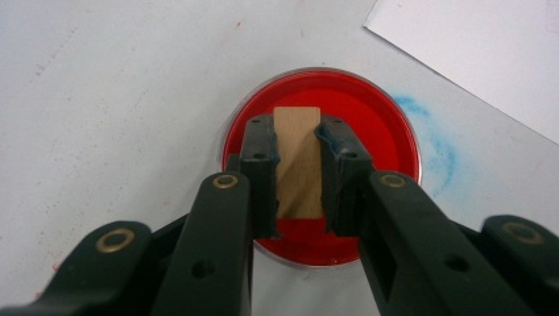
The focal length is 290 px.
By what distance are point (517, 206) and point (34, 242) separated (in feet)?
0.677

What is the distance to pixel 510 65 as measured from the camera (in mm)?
129

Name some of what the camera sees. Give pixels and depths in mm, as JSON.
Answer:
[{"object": "round red ink dish", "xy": [384, 140], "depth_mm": 112}]

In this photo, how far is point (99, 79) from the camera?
129 mm

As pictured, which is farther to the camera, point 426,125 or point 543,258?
point 426,125

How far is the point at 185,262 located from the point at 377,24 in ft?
0.424

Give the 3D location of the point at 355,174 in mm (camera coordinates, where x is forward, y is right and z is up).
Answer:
(80, 21, -5)

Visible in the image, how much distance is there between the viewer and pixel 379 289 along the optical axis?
0.235ft

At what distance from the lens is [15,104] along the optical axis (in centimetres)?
12.8

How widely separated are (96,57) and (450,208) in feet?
0.562

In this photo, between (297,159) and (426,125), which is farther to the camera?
(426,125)

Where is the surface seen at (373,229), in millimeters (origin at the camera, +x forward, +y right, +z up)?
(78, 26, -20)

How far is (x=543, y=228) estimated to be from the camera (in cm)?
6.3

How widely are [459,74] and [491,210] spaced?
0.061 meters

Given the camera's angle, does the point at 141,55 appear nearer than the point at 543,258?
No

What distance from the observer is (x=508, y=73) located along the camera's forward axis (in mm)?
128

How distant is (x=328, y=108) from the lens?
0.114 meters

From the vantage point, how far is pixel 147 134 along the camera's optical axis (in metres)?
0.126
